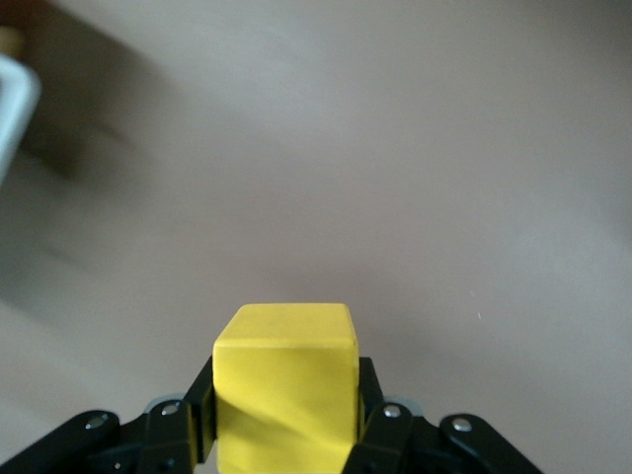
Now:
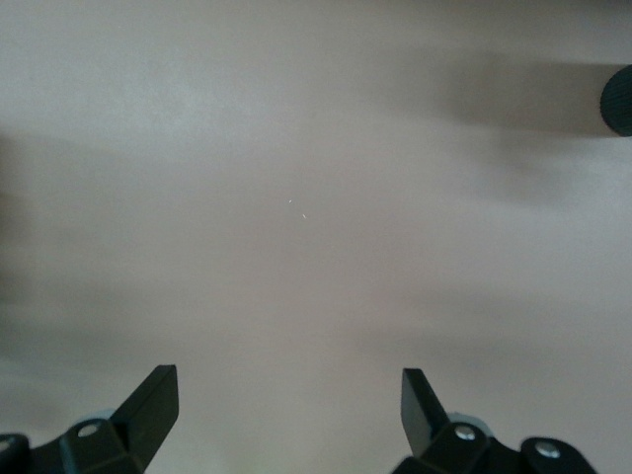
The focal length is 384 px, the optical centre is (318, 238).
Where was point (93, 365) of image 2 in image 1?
[154, 377]
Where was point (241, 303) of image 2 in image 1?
hidden
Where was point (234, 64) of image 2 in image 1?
[487, 109]
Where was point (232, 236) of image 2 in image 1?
[388, 301]
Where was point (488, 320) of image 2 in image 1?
out of view
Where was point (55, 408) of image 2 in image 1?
[89, 405]
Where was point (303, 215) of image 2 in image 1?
[480, 311]
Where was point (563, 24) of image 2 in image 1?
out of view
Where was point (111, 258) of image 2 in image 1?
[231, 268]
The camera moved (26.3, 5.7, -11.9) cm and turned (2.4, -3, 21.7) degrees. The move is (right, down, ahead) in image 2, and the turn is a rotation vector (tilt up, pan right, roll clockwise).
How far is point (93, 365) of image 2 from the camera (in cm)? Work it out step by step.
In image 1: (154, 377)
Lens distortion: small
Corrected for the turn = (154, 377) rotated by (-2.4, 3, -21.7) degrees = (240, 440)
Parallax in x = 240 - 93 = 147 px
Pixels from centre = 240 - 318 = -78 px
Depth = (focal length * move right - pixels from centre * move ahead) / parallax = (384 * 26.3 - (-78) * (-11.9)) / 147 = (10099.2 - 928.2) / 147 = 9171 / 147 = 62.4 cm
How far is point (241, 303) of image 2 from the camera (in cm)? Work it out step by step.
In image 1: hidden, so can't triangulate
Depth by eye ≈ 59.0 cm
